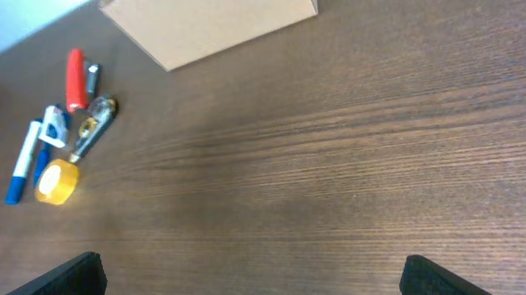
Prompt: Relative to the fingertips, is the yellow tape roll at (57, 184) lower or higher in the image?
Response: higher

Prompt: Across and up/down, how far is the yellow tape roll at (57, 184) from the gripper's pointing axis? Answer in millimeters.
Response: left 242 millimeters and down 120 millimeters

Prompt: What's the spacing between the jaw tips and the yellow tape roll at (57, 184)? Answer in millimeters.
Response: 371 millimeters

